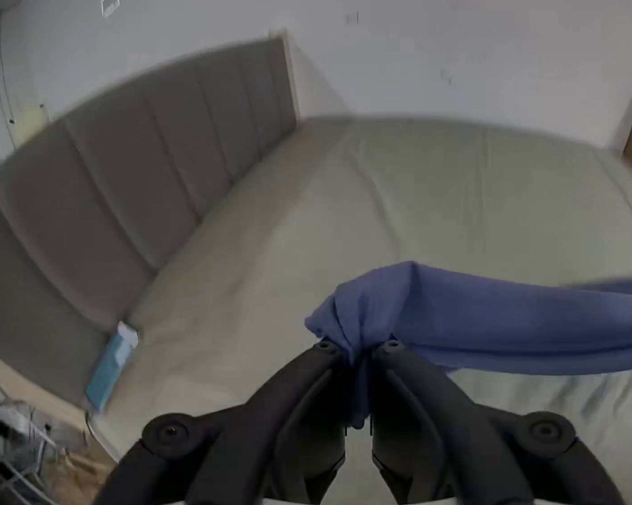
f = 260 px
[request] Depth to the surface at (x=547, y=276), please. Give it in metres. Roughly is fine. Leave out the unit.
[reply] 0.29
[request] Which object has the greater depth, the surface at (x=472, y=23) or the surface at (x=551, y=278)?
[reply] surface at (x=472, y=23)
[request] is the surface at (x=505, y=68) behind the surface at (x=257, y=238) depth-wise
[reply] Yes
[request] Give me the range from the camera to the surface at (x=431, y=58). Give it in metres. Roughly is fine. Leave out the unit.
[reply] 0.63
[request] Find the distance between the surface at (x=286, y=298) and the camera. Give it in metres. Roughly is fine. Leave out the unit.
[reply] 0.36
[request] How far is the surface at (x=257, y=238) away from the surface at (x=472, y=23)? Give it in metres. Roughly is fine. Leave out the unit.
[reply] 0.93
